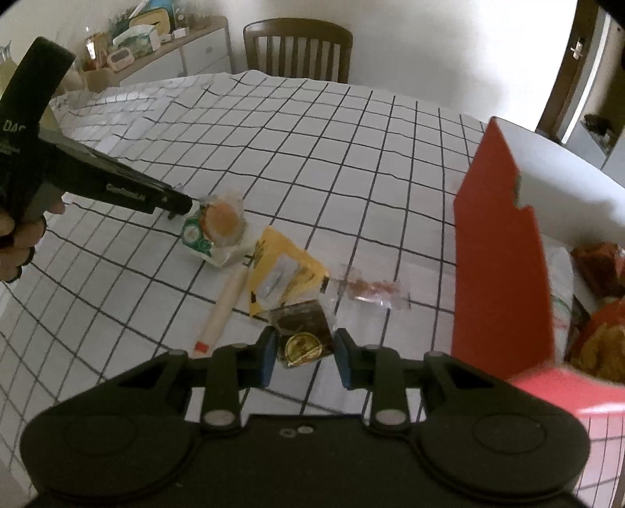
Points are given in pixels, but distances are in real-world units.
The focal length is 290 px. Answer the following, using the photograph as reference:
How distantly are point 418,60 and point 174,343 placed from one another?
1.119 m

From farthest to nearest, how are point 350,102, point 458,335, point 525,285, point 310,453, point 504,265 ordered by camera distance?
point 350,102
point 458,335
point 504,265
point 525,285
point 310,453

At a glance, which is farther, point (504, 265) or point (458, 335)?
point (458, 335)

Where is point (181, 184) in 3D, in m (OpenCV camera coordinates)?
(-0.138, -0.091, 0.291)

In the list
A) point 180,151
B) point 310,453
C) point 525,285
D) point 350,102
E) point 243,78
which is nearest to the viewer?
point 310,453

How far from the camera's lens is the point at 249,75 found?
43.9 centimetres

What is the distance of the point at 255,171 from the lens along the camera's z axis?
298mm

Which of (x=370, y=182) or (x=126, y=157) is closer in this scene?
(x=370, y=182)

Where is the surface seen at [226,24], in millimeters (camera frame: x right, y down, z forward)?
(-319, -960, 823)

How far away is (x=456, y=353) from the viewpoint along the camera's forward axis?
0.592ft

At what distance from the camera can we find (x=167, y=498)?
0.032 metres

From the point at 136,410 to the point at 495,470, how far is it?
76mm

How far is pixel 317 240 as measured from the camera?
0.809 feet

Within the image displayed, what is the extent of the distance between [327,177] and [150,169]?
0.714 feet

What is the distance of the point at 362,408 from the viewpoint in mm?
172

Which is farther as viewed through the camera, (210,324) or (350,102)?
(350,102)

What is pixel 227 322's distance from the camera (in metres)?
0.206

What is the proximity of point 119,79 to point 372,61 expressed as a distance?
850 mm

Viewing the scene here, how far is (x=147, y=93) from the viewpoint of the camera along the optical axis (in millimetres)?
450

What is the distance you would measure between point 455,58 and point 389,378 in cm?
113.3

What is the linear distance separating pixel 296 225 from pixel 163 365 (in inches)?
7.56

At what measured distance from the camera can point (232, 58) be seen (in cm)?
96.1

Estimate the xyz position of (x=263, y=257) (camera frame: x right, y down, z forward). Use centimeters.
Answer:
(-2.9, -0.6, 19.0)
